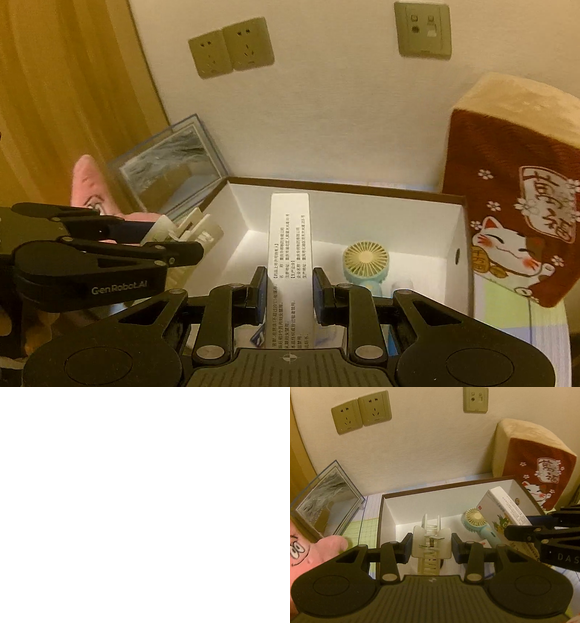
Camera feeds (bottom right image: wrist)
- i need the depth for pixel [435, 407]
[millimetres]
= 344
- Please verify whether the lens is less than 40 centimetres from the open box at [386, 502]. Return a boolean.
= True
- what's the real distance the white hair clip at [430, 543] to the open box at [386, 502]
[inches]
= 8.7
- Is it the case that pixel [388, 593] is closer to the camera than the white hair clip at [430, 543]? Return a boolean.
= True
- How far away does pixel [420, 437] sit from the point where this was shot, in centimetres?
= 39.9
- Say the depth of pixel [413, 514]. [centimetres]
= 37.4
